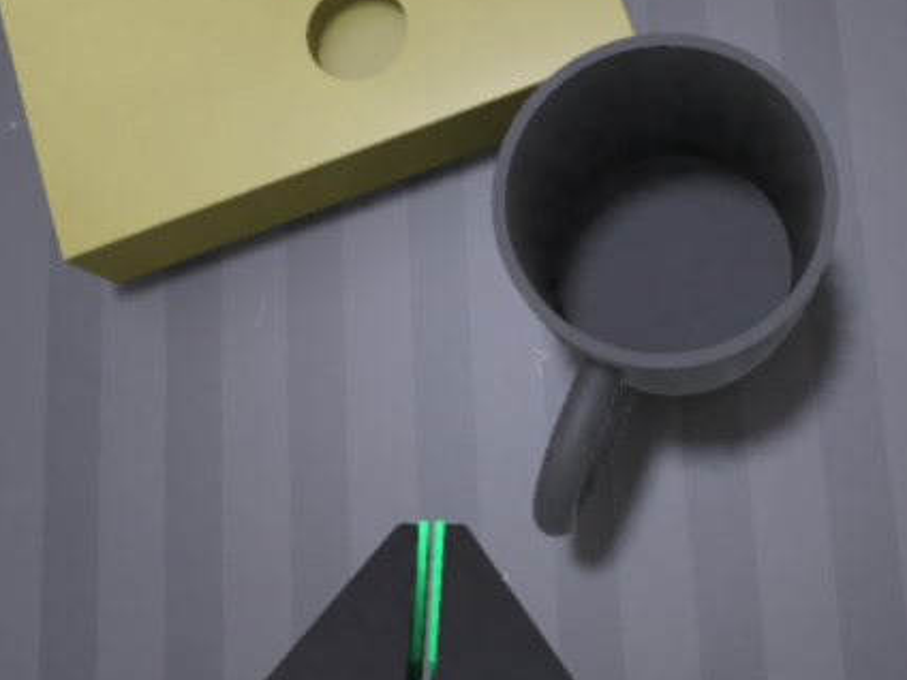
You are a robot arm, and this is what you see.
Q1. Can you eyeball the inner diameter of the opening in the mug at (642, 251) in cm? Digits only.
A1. 7

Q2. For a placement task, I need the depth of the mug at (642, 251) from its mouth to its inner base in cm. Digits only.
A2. 8

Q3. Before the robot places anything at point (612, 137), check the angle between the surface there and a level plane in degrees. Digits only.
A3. 87

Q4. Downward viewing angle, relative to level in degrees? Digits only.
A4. 76

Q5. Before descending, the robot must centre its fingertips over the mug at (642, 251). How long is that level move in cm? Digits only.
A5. 7

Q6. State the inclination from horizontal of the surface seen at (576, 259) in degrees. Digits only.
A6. 0

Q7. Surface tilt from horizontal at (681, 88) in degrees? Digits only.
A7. 89

